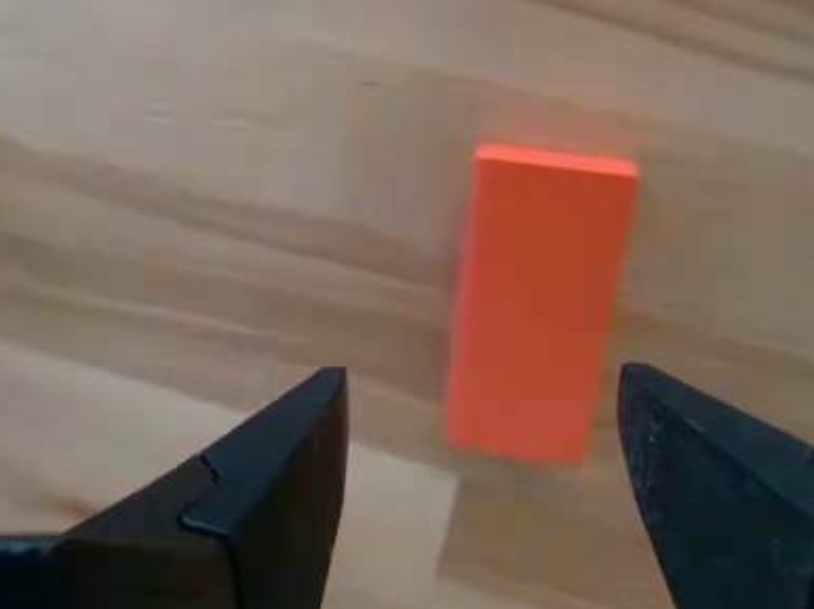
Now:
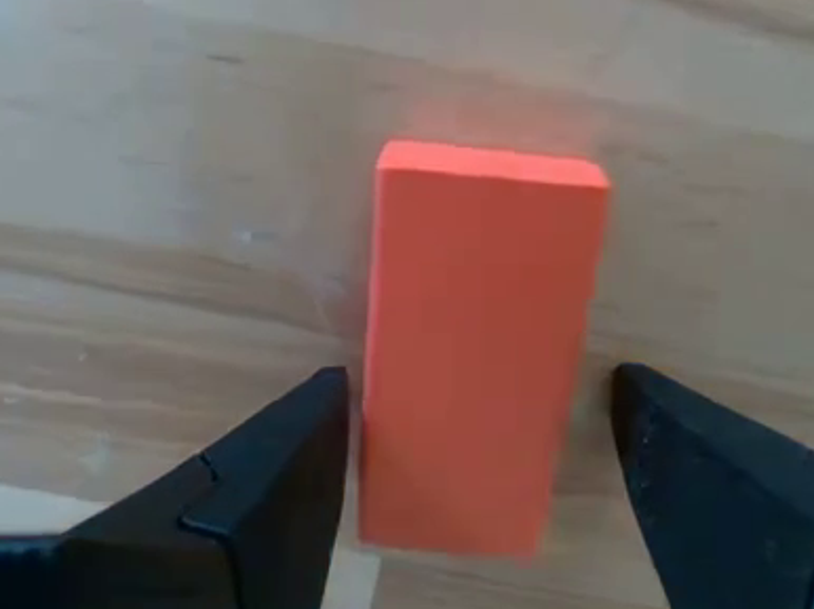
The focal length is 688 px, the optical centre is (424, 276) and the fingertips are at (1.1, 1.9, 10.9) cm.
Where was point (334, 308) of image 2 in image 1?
[438, 266]
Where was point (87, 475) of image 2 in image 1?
[247, 392]
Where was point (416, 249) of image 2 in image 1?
[499, 215]
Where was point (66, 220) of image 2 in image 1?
[249, 193]
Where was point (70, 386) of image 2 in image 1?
[240, 320]
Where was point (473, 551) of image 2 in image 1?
[534, 465]
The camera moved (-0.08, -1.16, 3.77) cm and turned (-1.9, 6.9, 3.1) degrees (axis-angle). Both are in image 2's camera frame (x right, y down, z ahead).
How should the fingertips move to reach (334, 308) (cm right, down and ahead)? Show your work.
Match in image 1: (438, 266)
Lens distortion: small
With the camera's turn undone = (438, 266) rotated by (1.9, -6.9, -3.1) degrees = (354, 245)
Disparity in y = 245 - 308 = -63 px
Pixels from centre = 245 - 276 = -31 px
Depth = (focal length × move down - pixels from centre × move ahead) / disparity = (688 × (-1.16) - (-31) × 3.77) / (-63) = (-798.08 - (-116.87)) / (-63) = -681.21 / (-63) = 10.8 cm
Right of the camera = (x - centre x) × depth / focal length = (334 - 424) × 10.8 / 688 = -1.4 cm
Down from the camera = (y - centre y) × depth / focal length = (308 - 276) × 10.8 / 688 = 0.5 cm
Offset = (right, down, depth) - fingertips = (-1.4, 0.5, 10.8) - (1.1, 1.9, 10.9) = (-2.5, -1.4, -0.1) cm
Between the fingers? maybe
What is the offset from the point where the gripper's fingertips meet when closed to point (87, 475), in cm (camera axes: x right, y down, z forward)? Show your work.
Match in image 1: (247, 392)
Lens distortion: small
With the camera's turn undone = (247, 392) rotated by (1.9, -6.9, -3.1) degrees = (163, 385)
Disparity in y = 385 - 475 = -90 px
Pixels from centre = 385 - 276 = 109 px
Depth = (focal length × move down - pixels from centre × move ahead) / disparity = (688 × (-1.16) - 109 × 3.77) / (-90) = (-798.08 - 410.93) / (-90) = -1209.01 / (-90) = 13.4 cm
Right of the camera = (x - centre x) × depth / focal length = (87 - 424) × 13.4 / 688 = -6.6 cm
Down from the camera = (y - centre y) × depth / focal length = (475 - 276) × 13.4 / 688 = 3.9 cm
Offset = (right, down, depth) - fingertips = (-6.6, 3.9, 13.4) - (1.1, 1.9, 10.9) = (-7.7, 2.0, 2.5) cm
Between the fingers? no
